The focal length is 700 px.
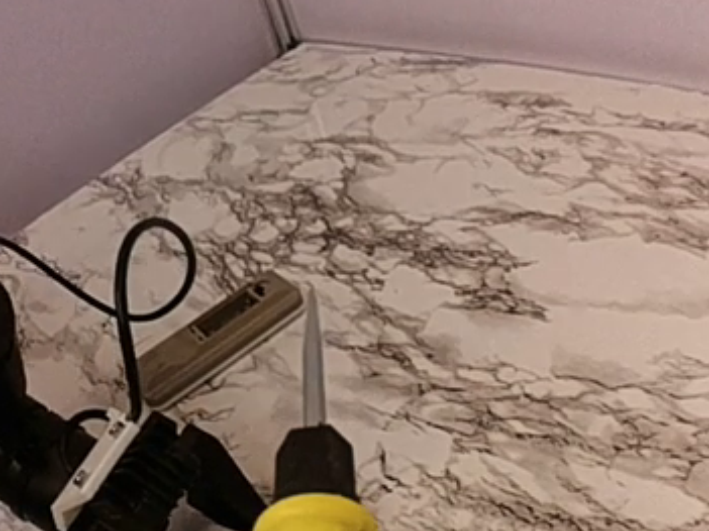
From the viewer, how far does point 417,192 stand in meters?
0.575

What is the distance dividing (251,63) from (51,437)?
2.544 ft

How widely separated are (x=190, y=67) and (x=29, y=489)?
72.4cm

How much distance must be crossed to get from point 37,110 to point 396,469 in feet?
2.074

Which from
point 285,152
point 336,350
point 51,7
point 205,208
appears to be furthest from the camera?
point 51,7

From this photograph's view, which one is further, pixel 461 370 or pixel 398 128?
pixel 398 128

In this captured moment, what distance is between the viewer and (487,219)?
0.524 metres

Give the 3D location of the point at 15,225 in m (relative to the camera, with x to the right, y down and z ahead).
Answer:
(-0.412, -0.046, 0.779)

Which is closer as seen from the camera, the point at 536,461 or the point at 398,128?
the point at 536,461

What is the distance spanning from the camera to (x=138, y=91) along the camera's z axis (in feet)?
2.819

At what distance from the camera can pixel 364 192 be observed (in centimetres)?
59.1

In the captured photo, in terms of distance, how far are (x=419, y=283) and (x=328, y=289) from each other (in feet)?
0.220

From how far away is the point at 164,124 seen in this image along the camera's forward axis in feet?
2.963

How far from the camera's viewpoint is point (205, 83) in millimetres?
935

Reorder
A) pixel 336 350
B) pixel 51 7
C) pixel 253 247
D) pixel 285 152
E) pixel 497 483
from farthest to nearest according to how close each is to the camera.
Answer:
pixel 51 7 → pixel 285 152 → pixel 253 247 → pixel 336 350 → pixel 497 483

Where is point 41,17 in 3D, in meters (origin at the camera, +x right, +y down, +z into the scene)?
(-0.368, -0.292, 0.729)

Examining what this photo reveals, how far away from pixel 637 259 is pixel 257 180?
363 mm

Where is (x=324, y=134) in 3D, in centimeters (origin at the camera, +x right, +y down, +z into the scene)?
(-3.0, -13.2, 69.6)

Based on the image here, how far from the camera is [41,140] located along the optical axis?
774 mm

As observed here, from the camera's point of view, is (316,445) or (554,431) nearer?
(316,445)

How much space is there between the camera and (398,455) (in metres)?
0.379

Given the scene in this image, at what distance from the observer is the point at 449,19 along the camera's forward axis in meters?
0.787

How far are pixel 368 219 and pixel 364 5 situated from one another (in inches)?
16.91
